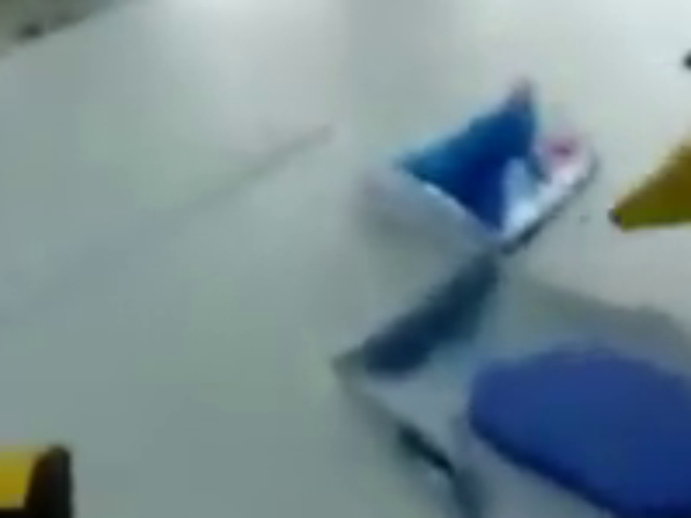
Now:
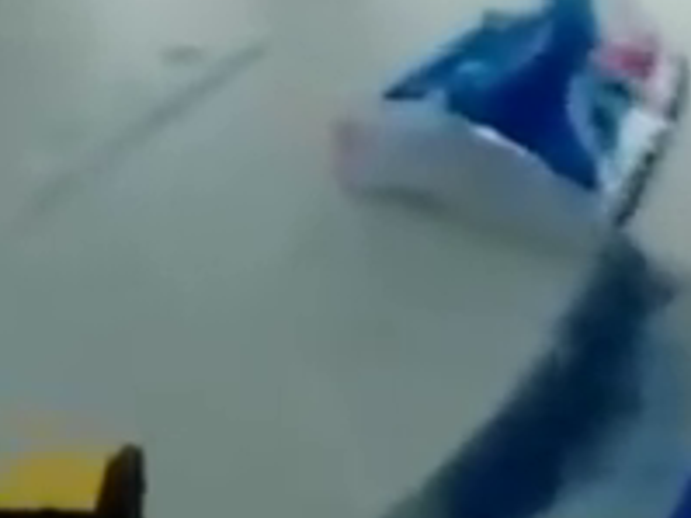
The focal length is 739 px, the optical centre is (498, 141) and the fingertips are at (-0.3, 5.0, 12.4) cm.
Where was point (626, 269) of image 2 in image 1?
[487, 265]
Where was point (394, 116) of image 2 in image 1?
[391, 180]
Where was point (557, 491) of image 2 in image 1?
[425, 362]
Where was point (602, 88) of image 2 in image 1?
[526, 169]
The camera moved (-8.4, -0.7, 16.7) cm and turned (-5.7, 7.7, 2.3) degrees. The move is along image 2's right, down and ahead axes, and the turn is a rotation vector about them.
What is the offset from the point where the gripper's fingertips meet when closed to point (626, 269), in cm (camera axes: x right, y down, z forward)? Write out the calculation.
In image 1: (487, 265)
Lens distortion: small
Without the rotation = (487, 265) rotated by (5.7, -7.7, -2.3) degrees = (391, 194)
Shift in x = 391 - 626 = -235 px
Pixels from centre = 391 - 498 = -107 px
Depth = (focal length * move right - pixels from centre * move ahead) / shift = (739 * (-8.4) - (-107) * 16.7) / (-235) = (-6207.6 - (-1786.9)) / (-235) = -4420.7 / (-235) = 18.8 cm
Right of the camera = (x - centre x) * depth / focal length = (626 - 498) * 18.8 / 739 = 3.3 cm
Down from the camera = (y - centre y) * depth / focal length = (269 - 141) * 18.8 / 739 = 3.3 cm
Offset = (right, down, depth) - fingertips = (3.3, 3.3, 18.8) - (-0.3, 5.0, 12.4) = (3.6, -1.7, 6.4) cm
Between the fingers? no
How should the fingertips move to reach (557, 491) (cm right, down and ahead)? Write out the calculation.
In image 1: (425, 362)
Lens distortion: noticeable, but triangulation still works here
Without the rotation = (425, 362) rotated by (5.7, -7.7, -2.3) degrees = (333, 292)
Shift in x = 333 - 557 = -224 px
Pixels from centre = 333 - 498 = -165 px
Depth = (focal length * move right - pixels from centre * move ahead) / shift = (739 * (-8.4) - (-165) * 16.7) / (-224) = (-6207.6 - (-2755.5)) / (-224) = -3452.1 / (-224) = 15.4 cm
Right of the camera ≈ 1.3 cm
Down from the camera ≈ 7.9 cm
Offset = (right, down, depth) - fingertips = (1.3, 7.9, 15.4) - (-0.3, 5.0, 12.4) = (1.6, 2.9, 3.0) cm
Between the fingers? no
